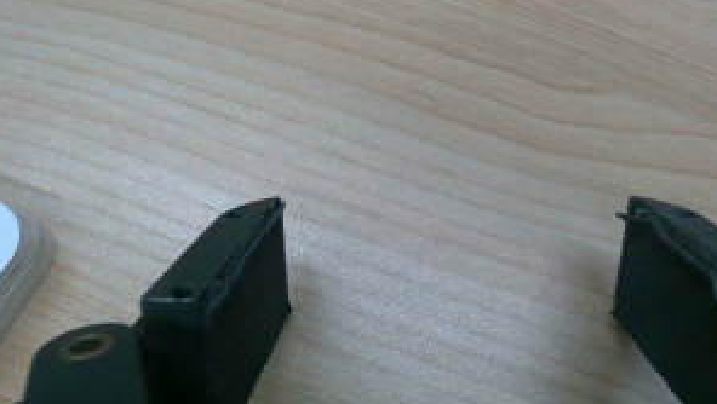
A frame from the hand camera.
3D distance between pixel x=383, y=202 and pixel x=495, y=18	6.0cm
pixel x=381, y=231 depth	11.4cm
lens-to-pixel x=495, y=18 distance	13.5cm
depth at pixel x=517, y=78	12.7cm
